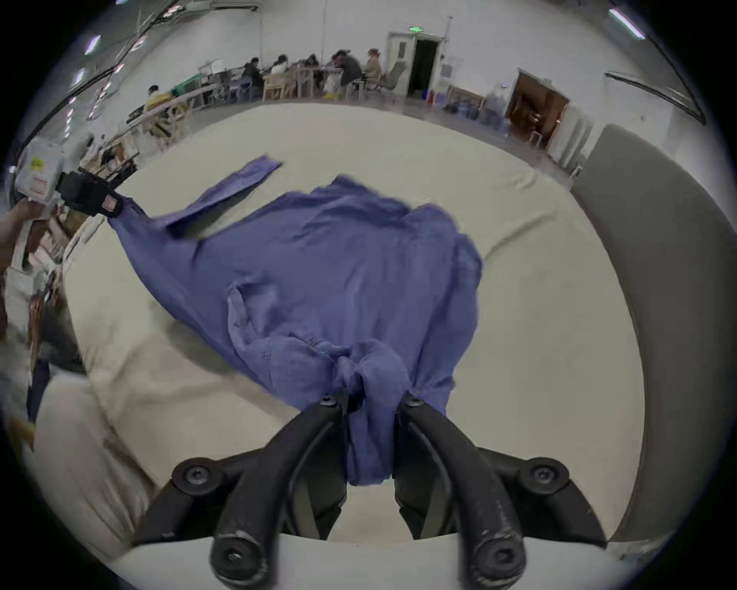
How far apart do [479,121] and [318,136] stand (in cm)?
594.1

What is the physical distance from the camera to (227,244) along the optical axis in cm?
27.7

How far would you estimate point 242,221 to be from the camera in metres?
0.308

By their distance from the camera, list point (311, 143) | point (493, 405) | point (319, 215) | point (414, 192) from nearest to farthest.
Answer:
point (493, 405), point (319, 215), point (414, 192), point (311, 143)

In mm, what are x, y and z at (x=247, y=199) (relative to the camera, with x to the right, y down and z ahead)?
(-236, -185, 356)

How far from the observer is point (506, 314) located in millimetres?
275

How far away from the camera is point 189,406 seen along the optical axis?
0.566ft

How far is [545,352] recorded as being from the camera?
0.245 metres

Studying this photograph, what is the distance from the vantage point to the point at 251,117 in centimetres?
77.4

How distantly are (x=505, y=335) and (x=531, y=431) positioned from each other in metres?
0.136

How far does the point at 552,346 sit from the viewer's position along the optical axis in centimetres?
25.1

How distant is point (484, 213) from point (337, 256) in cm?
33.7

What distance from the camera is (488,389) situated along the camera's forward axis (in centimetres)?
21.7

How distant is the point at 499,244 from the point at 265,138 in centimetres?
76.4

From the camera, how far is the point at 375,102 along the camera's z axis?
3428 millimetres

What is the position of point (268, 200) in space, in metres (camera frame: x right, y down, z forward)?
(-0.184, -0.174, 0.351)

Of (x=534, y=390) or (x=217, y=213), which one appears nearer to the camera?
(x=534, y=390)

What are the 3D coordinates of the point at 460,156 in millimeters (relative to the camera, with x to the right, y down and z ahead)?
(309, -464, 597)

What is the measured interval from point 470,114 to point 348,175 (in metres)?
6.144

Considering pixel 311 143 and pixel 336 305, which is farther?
pixel 311 143

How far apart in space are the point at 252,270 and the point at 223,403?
168 mm

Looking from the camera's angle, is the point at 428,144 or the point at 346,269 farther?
the point at 428,144

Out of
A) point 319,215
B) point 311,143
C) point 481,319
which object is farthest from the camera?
point 311,143
